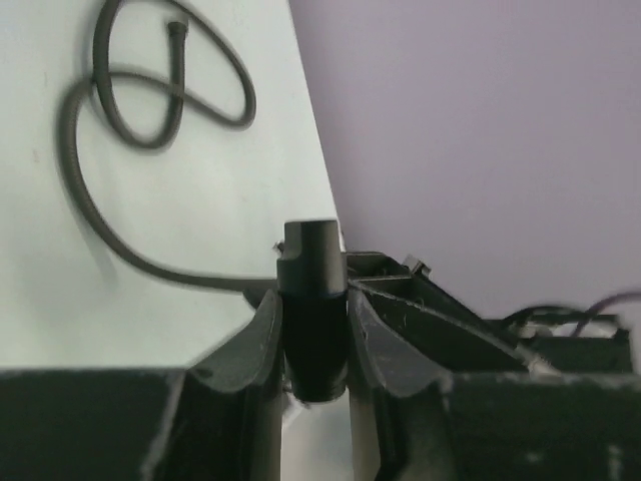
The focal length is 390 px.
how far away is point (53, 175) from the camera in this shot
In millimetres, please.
about 339 mm

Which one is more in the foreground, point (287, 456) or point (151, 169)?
point (151, 169)

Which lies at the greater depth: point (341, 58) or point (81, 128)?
point (341, 58)

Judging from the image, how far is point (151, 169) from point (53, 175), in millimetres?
about 103 mm

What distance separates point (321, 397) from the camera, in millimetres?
about 134 mm

